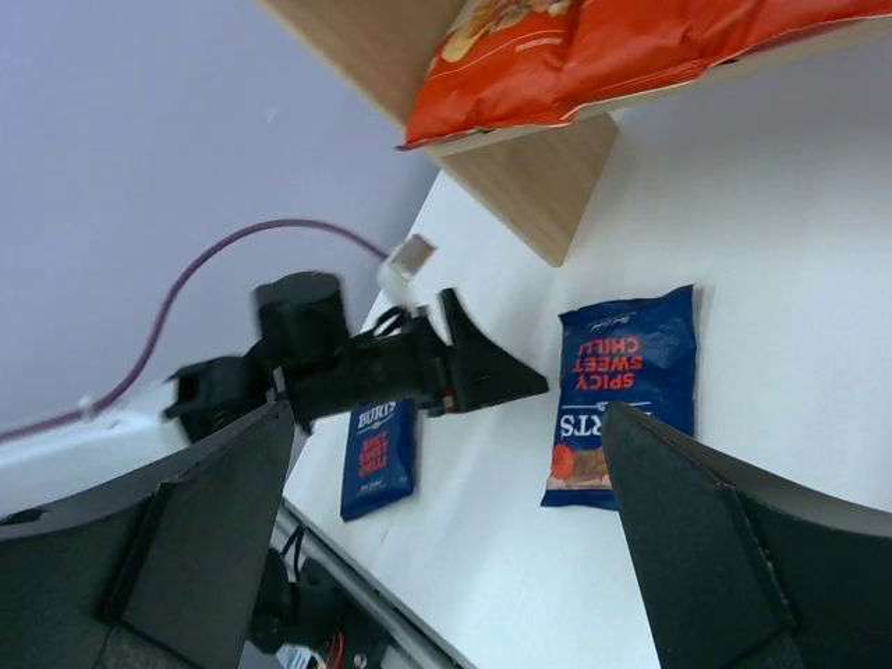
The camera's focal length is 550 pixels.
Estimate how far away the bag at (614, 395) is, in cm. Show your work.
True size ≈ 11.2 cm
Opposite edges: (560, 393), (694, 399)
Apparent size = sqrt((694 - 560)^2 + (399 - 393)^2) = 134 px
Depth = focal length * true size / apparent size = 550 * 11.2 / 134 = 46.0 cm
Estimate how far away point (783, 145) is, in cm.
48.9
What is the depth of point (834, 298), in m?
0.40
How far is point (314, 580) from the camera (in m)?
0.66
